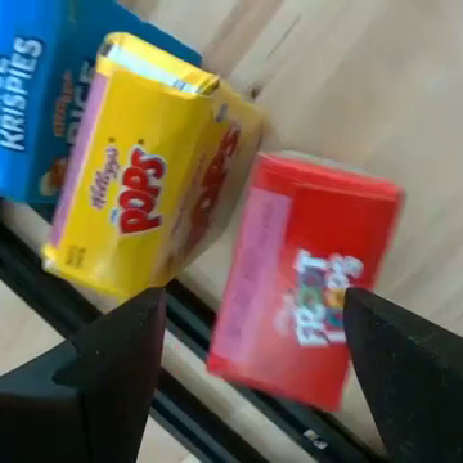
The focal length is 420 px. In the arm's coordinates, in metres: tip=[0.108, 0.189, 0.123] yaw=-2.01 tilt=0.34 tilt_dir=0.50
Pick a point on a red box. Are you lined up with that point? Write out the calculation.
Red box: at (304, 296)
Where the gripper would land: (271, 292)
Gap right in the picture ≈ 0.009 m
Gap up in the picture ≈ 0.000 m
Picture right, in the arm's axes = (cos(yaw), sin(yaw)) = (cos(-2.01), sin(-2.01)) = (-0.425, -0.905)
Picture up, in the arm's axes = (-sin(yaw), cos(yaw)) = (0.905, -0.425)
Move = gap right × picture right + gap up × picture up = 0.009 × (-0.425, -0.905) + 0.000 × (0.905, -0.425) = (-0.004, -0.008) m
Target = tip + move = (0.108, 0.189) + (-0.004, -0.008) = (0.104, 0.181) m
Distance to move = √((-0.004)² + (-0.008)²) = 0.009 m
Lined up (within 0.02 m)? 0.009 < 0.02, so yes
